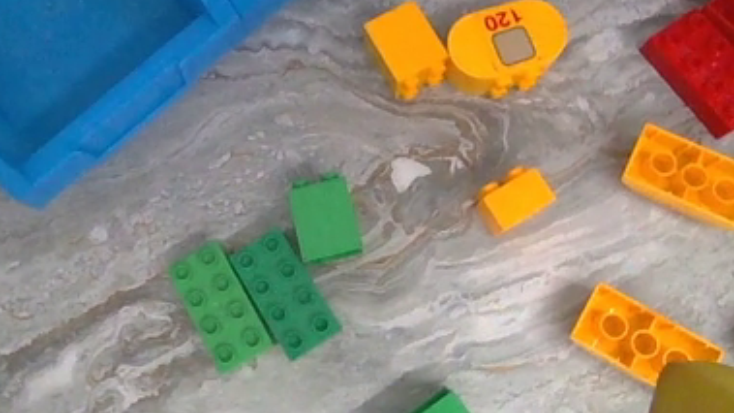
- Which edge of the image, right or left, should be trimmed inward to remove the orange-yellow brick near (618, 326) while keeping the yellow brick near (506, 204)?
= right
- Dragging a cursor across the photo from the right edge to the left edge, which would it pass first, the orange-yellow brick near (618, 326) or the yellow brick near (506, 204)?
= the orange-yellow brick
